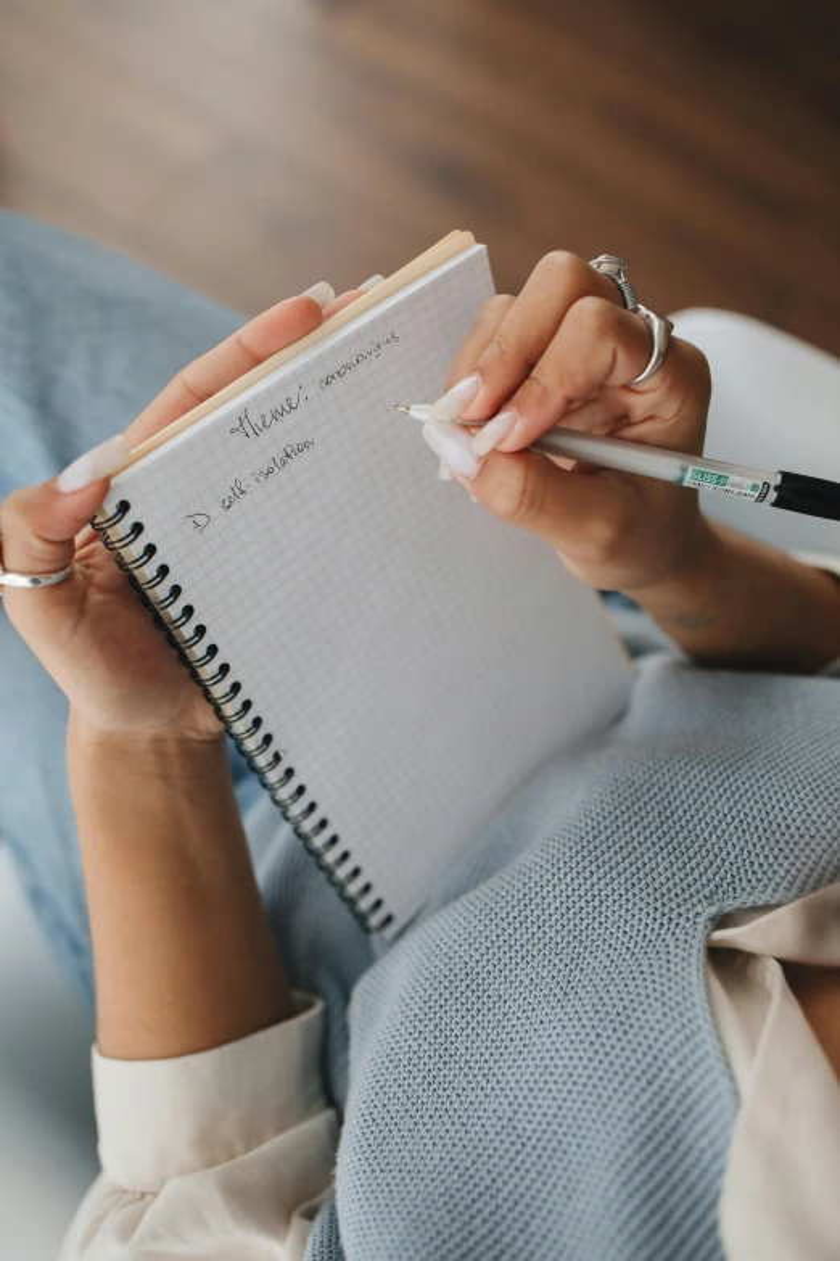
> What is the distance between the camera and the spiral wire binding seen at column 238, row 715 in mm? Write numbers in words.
four hundred ninety-six millimetres
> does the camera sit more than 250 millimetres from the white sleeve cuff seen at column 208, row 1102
yes
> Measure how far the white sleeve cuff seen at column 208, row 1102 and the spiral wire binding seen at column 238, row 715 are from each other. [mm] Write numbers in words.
one hundred forty-one millimetres
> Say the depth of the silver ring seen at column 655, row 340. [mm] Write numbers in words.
four hundred eighty-seven millimetres
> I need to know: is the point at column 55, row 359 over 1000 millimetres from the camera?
no
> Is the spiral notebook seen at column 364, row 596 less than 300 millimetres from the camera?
no
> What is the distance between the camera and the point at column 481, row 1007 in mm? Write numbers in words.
four hundred seventy-nine millimetres
